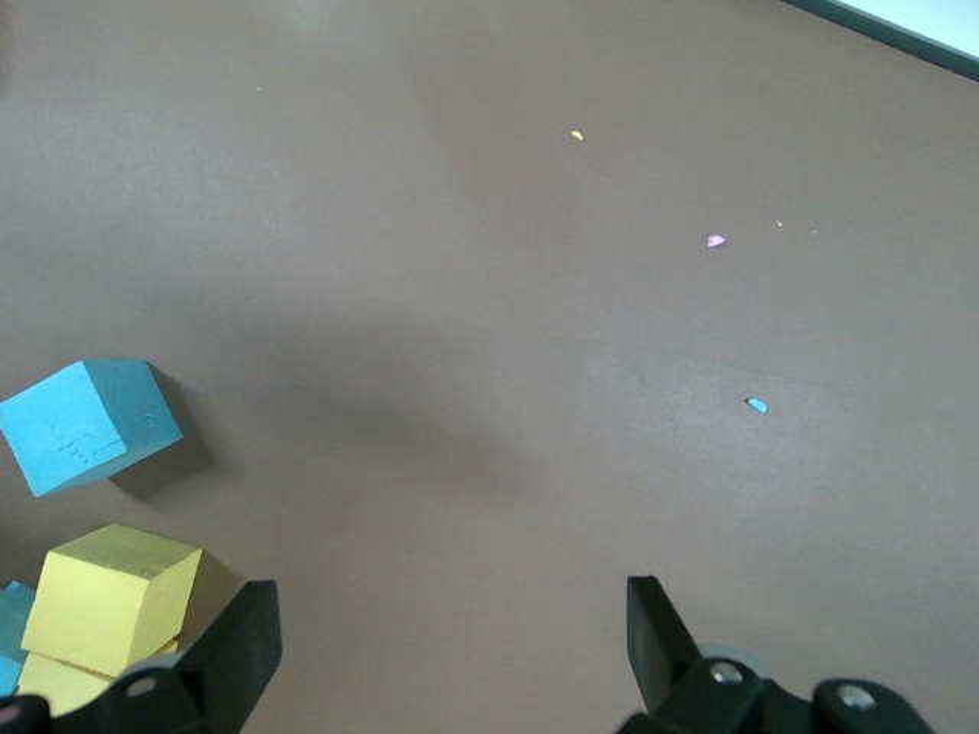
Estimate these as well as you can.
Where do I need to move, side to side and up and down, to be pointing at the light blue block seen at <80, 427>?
22.4 centimeters to the left, 0.6 centimeters up.

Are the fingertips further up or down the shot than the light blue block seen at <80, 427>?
Down.

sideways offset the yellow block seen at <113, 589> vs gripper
20.5 centimeters to the left.

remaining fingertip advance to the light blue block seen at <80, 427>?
17.6 centimeters.

